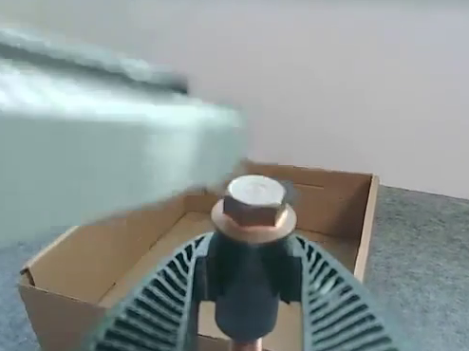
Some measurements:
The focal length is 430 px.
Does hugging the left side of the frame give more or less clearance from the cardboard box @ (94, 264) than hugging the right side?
less

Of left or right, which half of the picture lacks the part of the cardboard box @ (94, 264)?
right

